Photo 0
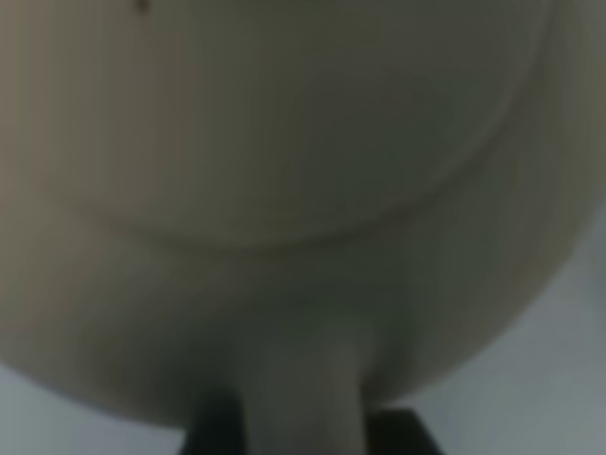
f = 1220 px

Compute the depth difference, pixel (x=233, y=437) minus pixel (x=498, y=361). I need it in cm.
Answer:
Looks like -18.5 cm.
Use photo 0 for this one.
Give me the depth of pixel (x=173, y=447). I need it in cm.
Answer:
Maybe 26.3 cm.
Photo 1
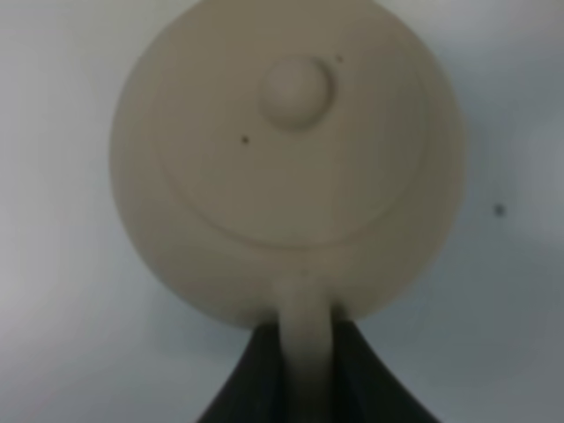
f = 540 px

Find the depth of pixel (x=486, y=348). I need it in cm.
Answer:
Close to 21.6 cm.
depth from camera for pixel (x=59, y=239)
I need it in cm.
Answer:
The depth is 20.4 cm.
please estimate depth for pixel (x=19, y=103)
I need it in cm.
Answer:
Approximately 20.2 cm.
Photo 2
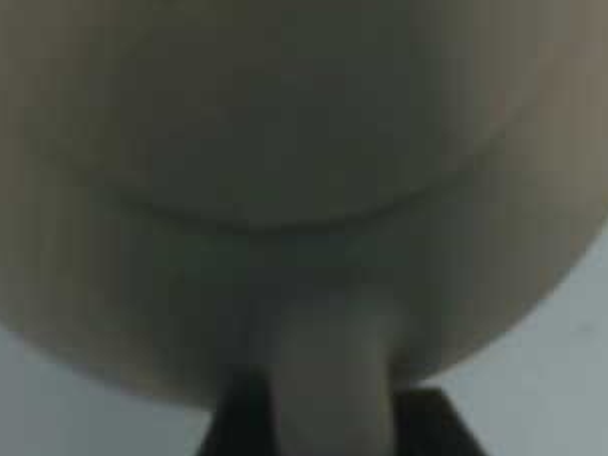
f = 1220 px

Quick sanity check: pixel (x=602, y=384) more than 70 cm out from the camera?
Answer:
no
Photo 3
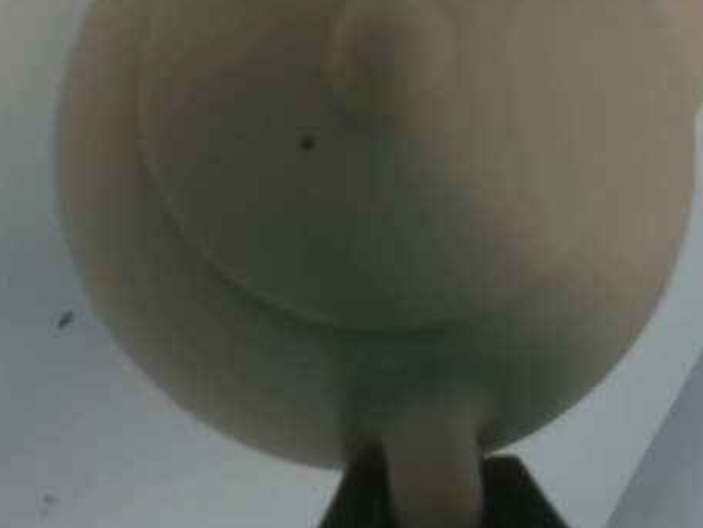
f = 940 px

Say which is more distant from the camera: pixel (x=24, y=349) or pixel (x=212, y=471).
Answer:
pixel (x=212, y=471)
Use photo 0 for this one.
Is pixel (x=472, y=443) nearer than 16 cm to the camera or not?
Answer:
no
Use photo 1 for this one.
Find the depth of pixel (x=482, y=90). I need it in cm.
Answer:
Its depth is about 22.1 cm.
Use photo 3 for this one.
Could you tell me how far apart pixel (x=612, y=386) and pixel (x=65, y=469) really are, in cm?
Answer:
That's roughly 25.9 cm.
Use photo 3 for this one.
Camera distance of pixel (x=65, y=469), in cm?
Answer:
Its depth is about 27.0 cm.
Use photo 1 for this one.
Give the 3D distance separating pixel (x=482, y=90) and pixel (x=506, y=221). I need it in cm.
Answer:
I'd say 5.4 cm.
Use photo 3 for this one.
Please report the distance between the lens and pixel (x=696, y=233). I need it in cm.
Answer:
Approximately 39.7 cm.
